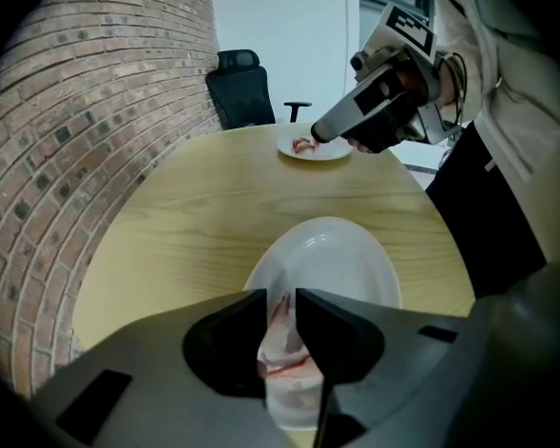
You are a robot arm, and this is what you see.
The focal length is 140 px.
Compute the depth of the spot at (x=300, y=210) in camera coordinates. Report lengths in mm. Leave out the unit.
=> 176
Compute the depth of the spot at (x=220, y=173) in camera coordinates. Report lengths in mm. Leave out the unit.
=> 247
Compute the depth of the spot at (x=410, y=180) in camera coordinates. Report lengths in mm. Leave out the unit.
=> 191
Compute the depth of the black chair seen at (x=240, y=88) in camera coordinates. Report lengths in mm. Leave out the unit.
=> 804
